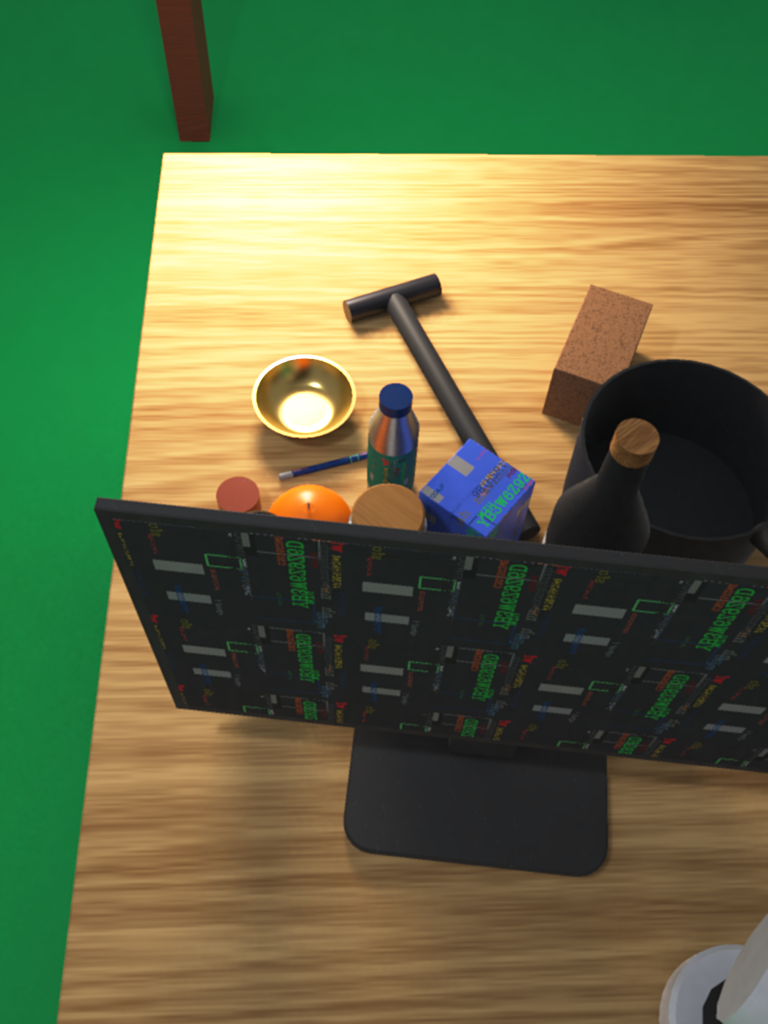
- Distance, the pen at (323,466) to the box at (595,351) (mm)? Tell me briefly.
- They're about 298 millimetres apart.
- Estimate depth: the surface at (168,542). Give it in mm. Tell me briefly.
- It's roughly 576 millimetres from the lens.
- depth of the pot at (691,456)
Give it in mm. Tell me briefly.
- I'd estimate 1047 millimetres.
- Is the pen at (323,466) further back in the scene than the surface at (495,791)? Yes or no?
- yes
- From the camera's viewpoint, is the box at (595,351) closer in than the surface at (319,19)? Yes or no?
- yes
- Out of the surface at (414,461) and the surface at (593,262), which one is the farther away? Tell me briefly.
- That's the surface at (593,262).
